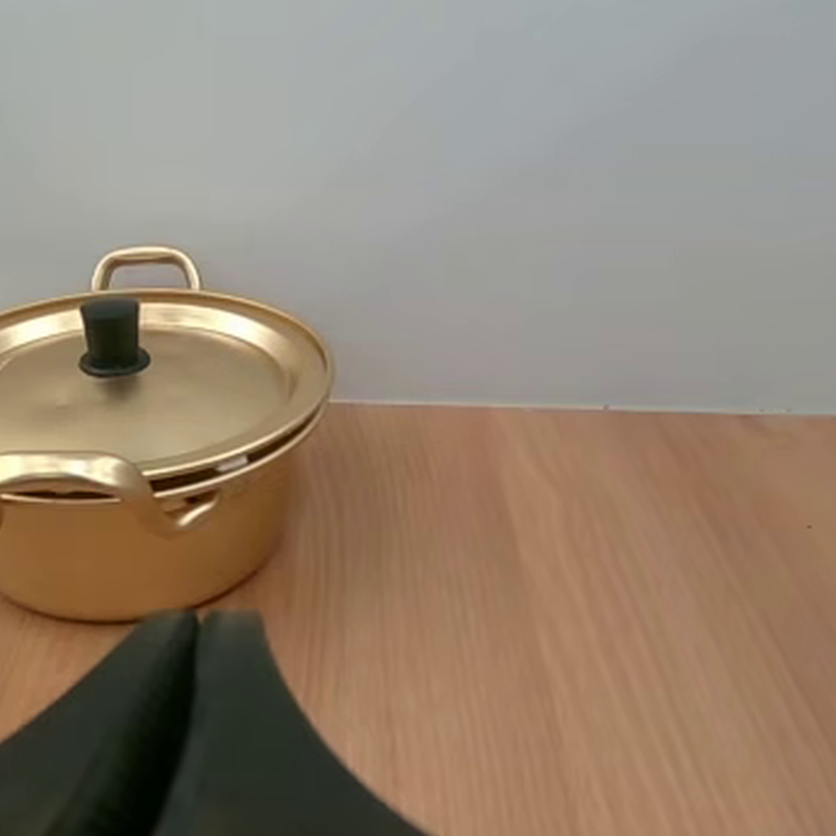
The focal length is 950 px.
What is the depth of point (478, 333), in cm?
48.7
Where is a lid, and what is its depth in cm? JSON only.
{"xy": [173, 379], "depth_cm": 36.5}
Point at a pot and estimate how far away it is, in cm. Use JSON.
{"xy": [107, 437], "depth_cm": 32.2}
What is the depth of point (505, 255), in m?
0.466
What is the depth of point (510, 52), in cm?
41.8
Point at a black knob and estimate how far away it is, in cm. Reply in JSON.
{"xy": [112, 347], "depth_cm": 36.1}
